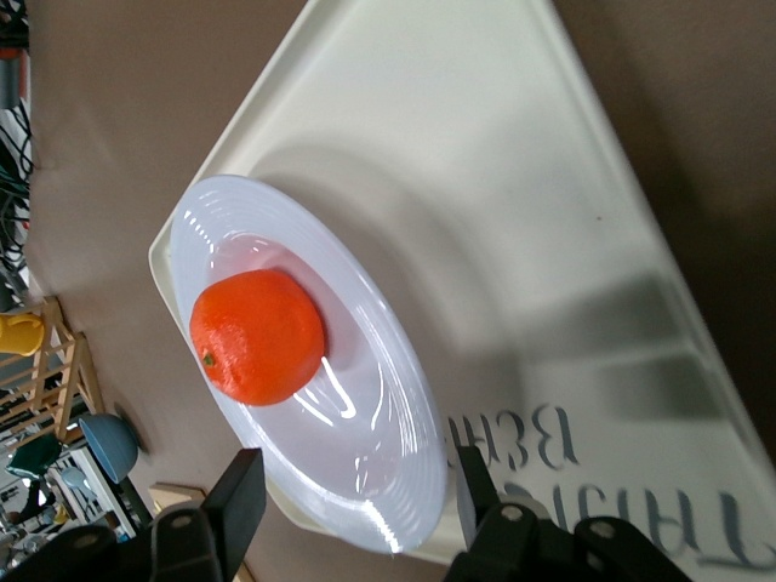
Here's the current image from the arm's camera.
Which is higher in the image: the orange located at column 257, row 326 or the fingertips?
the orange located at column 257, row 326

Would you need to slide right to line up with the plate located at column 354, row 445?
no

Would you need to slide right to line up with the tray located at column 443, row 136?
yes

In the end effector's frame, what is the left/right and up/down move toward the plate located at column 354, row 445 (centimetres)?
left 1.1 cm, down 5.3 cm

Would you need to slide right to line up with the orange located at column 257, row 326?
no

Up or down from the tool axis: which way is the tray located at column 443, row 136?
up

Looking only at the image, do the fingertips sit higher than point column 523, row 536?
yes

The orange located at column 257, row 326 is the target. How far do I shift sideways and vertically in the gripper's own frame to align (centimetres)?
left 5.5 cm, up 3.5 cm

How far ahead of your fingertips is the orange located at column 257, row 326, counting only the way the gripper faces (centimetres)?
7.4 cm

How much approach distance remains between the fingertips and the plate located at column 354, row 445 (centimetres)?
13.0 cm

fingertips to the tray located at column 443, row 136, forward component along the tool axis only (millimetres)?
19 mm

